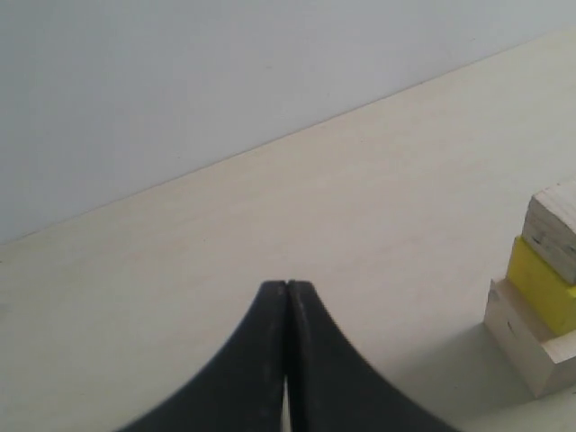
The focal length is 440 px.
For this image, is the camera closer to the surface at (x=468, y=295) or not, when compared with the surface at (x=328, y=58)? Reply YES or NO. YES
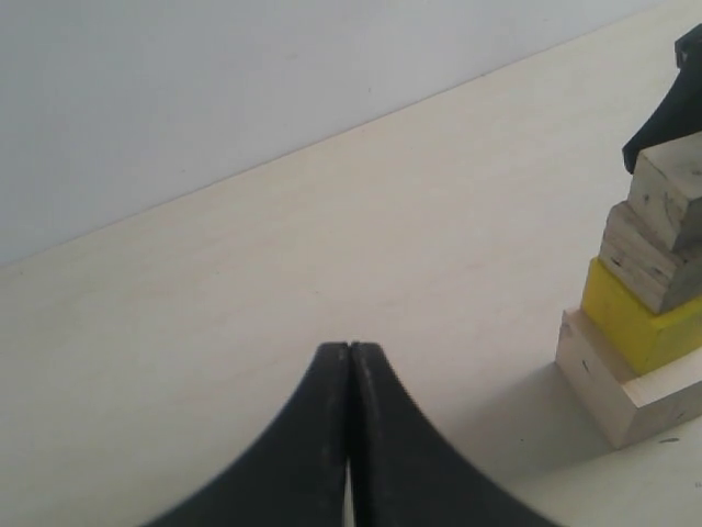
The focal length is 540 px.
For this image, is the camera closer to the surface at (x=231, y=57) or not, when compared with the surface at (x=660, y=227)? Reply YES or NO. NO
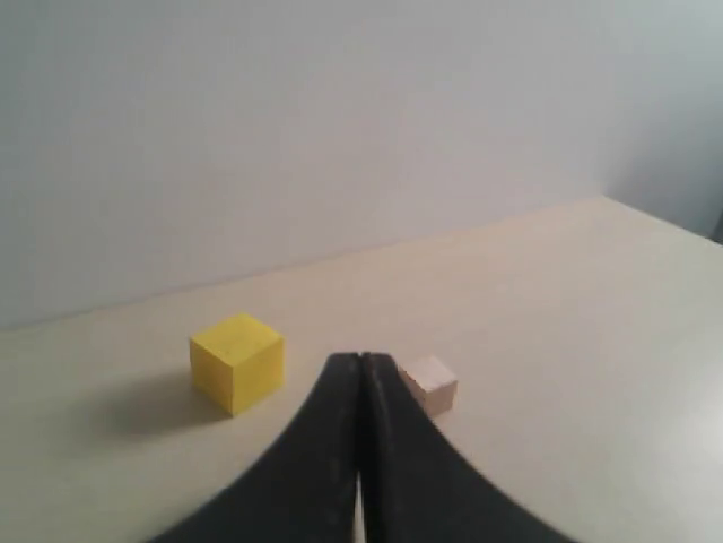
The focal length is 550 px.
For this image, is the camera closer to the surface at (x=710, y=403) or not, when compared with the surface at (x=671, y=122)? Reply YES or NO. YES
